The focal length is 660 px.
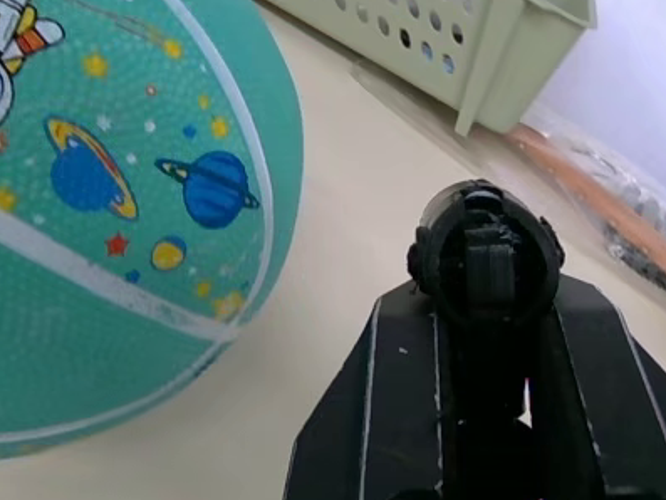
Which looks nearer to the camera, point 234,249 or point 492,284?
point 492,284

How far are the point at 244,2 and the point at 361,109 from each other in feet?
0.93

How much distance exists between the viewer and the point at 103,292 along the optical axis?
0.537ft

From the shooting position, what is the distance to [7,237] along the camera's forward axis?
147 mm

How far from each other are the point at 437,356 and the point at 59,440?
0.15 metres

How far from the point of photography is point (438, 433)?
0.06m

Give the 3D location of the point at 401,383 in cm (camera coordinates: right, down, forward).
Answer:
(0.7, 1.4, 7.0)

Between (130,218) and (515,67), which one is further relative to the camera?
(515,67)

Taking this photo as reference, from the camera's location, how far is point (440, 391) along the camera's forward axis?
0.07m

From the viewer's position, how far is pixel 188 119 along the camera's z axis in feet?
0.55

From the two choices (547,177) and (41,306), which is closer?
(41,306)

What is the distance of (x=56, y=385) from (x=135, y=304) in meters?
0.03

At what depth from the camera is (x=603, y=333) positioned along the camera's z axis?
0.07 m

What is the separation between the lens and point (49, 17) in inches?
5.80

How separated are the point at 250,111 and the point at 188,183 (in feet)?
0.09

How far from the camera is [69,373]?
0.17 meters

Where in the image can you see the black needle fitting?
(483,259)

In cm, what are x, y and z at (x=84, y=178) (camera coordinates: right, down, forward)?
(-5.5, -1.6, 15.4)
